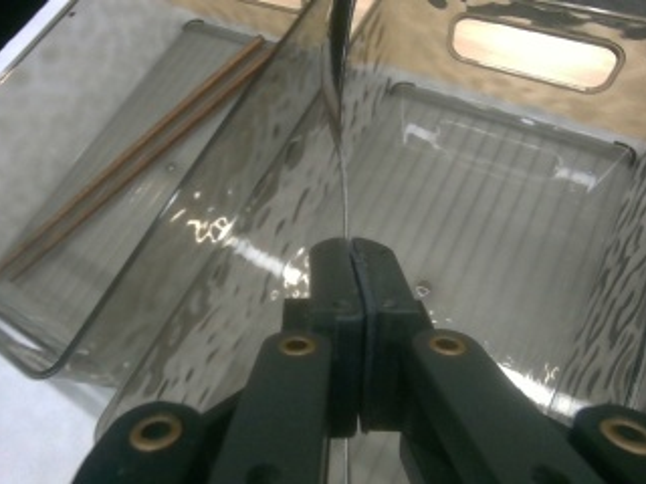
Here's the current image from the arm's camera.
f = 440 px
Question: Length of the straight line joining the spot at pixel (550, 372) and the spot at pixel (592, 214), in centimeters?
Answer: 9.0 cm

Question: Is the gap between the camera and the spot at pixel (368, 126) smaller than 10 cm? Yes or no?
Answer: no

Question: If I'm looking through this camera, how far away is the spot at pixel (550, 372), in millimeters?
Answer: 212 mm

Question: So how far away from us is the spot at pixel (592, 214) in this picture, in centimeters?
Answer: 24.0 cm

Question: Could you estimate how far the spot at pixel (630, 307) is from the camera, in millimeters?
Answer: 164 mm

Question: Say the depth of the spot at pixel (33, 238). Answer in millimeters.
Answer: 284 mm

